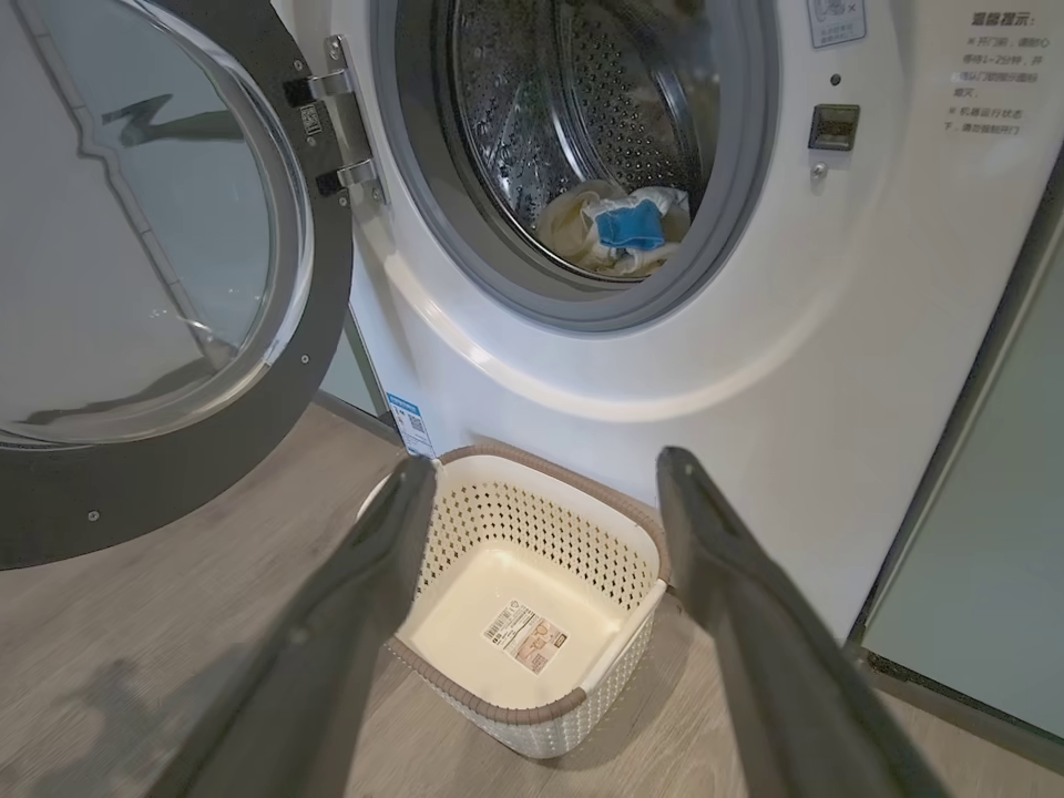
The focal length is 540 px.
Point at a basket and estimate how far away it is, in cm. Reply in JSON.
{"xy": [522, 635], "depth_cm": 56.9}
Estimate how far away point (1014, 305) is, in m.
0.250
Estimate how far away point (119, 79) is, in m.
0.362
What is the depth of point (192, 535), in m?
0.775
